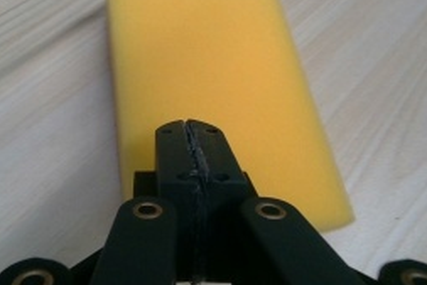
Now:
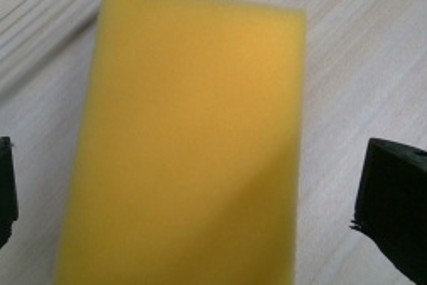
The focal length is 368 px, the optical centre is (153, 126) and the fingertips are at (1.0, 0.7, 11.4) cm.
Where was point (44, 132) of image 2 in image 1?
[23, 114]
